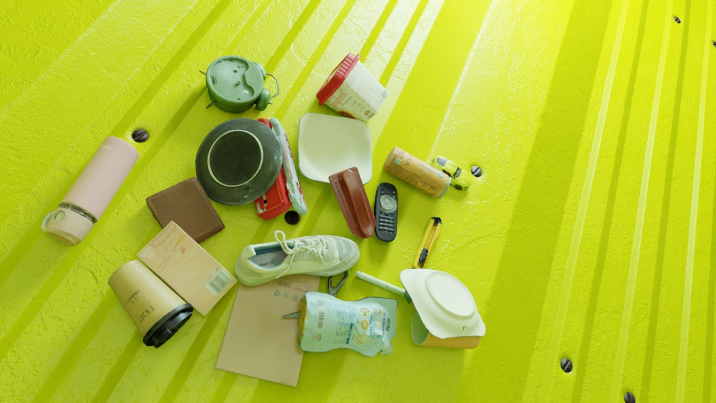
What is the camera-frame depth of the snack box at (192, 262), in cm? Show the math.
Opposite edges: (154, 237), (221, 298)
Actual size parallel to the image plane ≈ 16.0 cm
Apparent size = √((221 - 154)² + (298 - 237)²) = 91 px
Focal length ≈ 510 px
Distance from the camera = focal length × actual size / apparent size = 510 × 16.0 / 91 = 89.7 cm
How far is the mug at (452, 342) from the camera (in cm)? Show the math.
Opposite edges: (411, 322), (476, 346)
Actual size parallel to the image plane ≈ 13.7 cm
Apparent size = √((476 - 411)² + (346 - 322)²) = 69 px
Distance from the camera = focal length × actual size / apparent size = 510 × 13.7 / 69 = 101.3 cm
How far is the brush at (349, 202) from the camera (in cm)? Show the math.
Opposite edges: (341, 171), (368, 237)
Actual size parallel to the image plane ≈ 14.4 cm
Apparent size = √((368 - 341)² + (237 - 171)²) = 71 px
Distance from the camera = focal length × actual size / apparent size = 510 × 14.4 / 71 = 103.4 cm
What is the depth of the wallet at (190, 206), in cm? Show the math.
Opposite edges: (169, 187), (202, 241)
Actual size parallel to the image plane ≈ 11.8 cm
Apparent size = √((202 - 169)² + (241 - 187)²) = 63 px
Distance from the camera = focal length × actual size / apparent size = 510 × 11.8 / 63 = 95.5 cm
